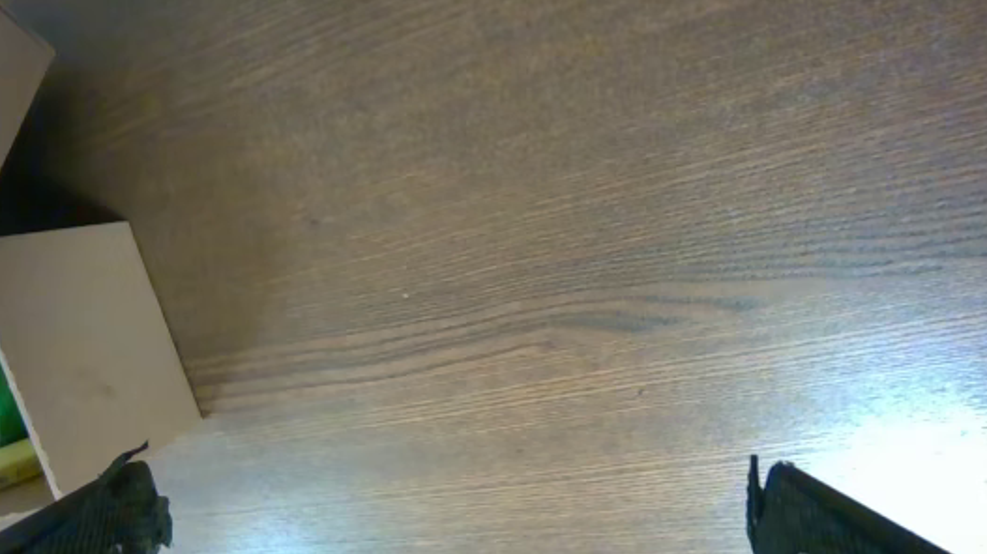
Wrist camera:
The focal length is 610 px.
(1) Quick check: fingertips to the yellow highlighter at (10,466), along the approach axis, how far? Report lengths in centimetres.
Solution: 20 cm
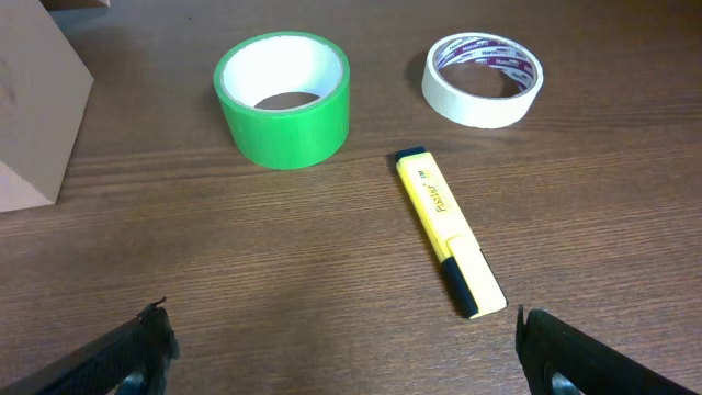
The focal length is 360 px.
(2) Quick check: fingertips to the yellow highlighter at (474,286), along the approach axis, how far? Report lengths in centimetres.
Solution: 8 cm
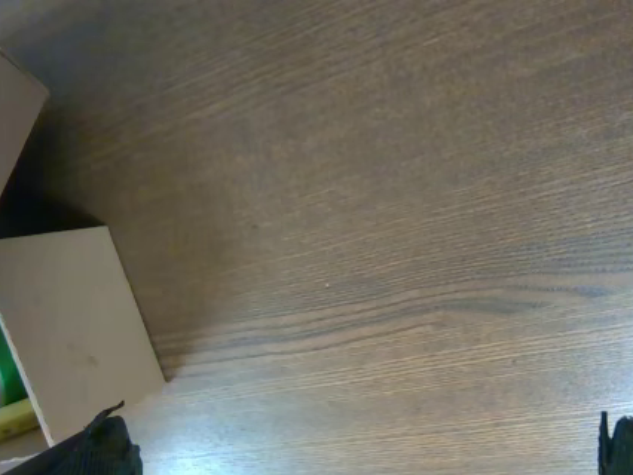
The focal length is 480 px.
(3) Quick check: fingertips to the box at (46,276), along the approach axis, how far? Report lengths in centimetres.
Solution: 21 cm
